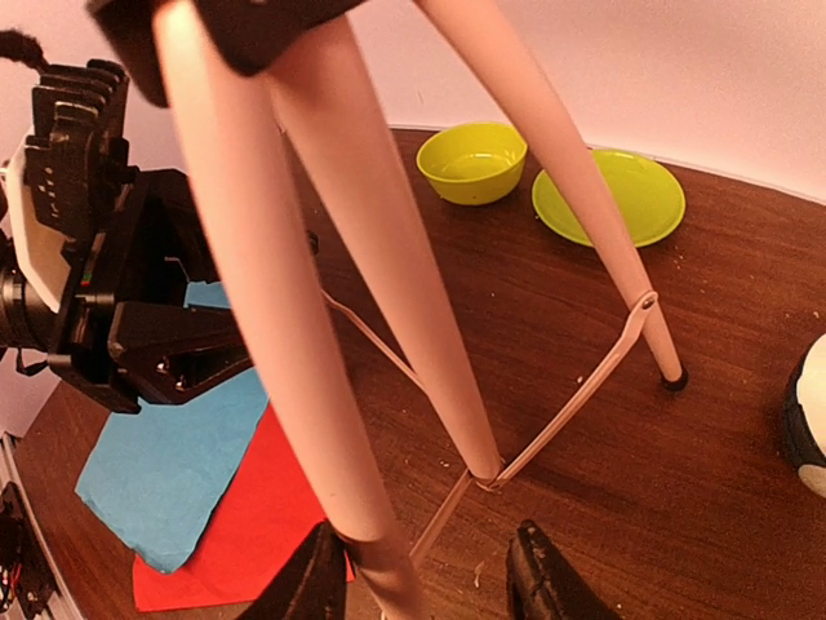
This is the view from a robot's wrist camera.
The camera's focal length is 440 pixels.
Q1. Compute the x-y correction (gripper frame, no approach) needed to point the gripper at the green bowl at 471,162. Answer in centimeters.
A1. In gripper coordinates, pointing the fingers straight at the green bowl at 471,162 calls for a shift of 5.5 cm right and 4.7 cm up.

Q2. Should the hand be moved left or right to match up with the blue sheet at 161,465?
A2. That's left.

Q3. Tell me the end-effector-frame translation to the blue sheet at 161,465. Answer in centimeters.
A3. The TCP reaches the blue sheet at 161,465 after a tool-frame translation of 24.1 cm left, 18.4 cm down and 18.9 cm forward.

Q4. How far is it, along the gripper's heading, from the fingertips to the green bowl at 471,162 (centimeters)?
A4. 43.0 cm.

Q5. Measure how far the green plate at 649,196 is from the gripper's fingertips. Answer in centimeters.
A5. The gap is 40.0 cm.

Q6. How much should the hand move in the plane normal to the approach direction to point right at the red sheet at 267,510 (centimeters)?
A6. In the gripper's frame, pointing the fingers straight at the red sheet at 267,510 calls for a shift of 11.7 cm left and 17.2 cm down.

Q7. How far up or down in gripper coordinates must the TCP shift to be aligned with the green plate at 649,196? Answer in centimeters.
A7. For the arm to point straight at the green plate at 649,196, its up/down shift in the gripper's own frame is 3.3 cm up.

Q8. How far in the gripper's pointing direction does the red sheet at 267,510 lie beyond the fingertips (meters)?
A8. About 0.145 m.

